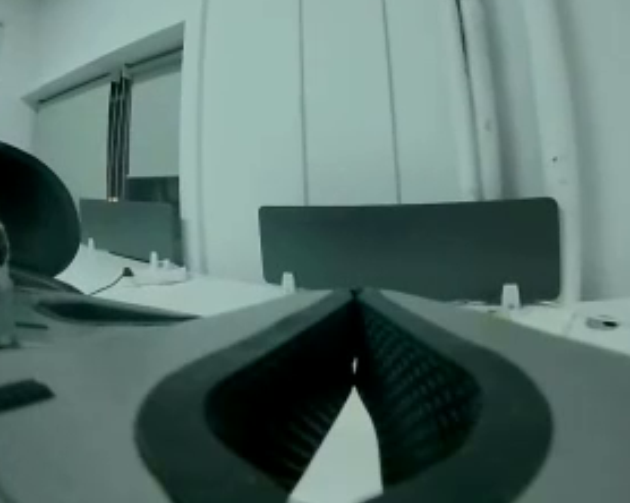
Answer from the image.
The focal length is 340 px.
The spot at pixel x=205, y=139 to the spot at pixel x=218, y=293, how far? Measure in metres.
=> 0.566 meters.
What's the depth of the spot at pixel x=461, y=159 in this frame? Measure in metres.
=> 0.746 meters.
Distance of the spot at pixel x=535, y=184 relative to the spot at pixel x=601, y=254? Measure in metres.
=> 0.257 meters.
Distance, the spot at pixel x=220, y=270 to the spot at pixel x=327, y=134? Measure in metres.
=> 0.647 meters.
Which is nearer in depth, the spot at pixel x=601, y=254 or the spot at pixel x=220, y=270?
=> The spot at pixel x=601, y=254.
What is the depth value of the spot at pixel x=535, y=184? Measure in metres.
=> 0.744 meters.
